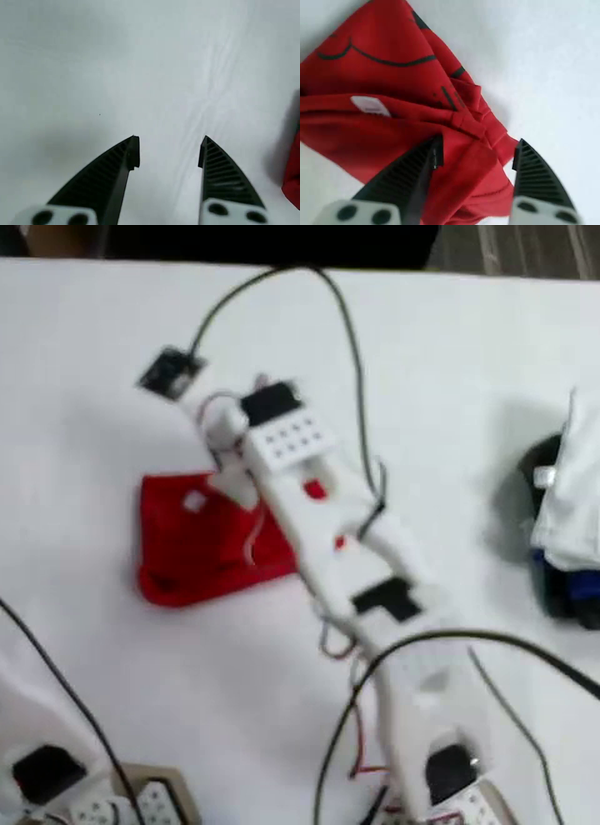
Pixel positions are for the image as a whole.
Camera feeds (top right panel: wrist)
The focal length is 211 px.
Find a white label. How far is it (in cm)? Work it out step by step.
Location: (370, 106)
Endpoints: (352, 102), (386, 108)
Size in pixels = √((386 − 352)² + (108 − 102)²) = 35 px
Real size ≈ 2.1 cm
Depth = focal length × real size ÷ size in pixels = 211 × 2.1 ÷ 35 = 12.7 cm
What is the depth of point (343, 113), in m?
0.134
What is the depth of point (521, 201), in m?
0.077
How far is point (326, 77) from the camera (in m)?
0.134
